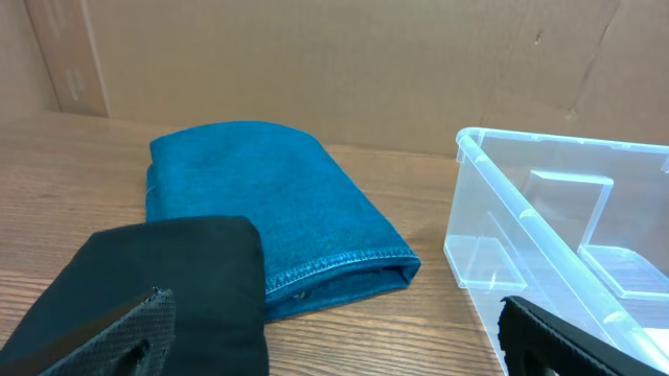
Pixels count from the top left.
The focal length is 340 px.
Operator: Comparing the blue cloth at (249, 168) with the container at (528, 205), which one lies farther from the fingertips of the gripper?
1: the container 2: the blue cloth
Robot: 2
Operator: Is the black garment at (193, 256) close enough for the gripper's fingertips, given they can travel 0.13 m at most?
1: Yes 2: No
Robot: 2
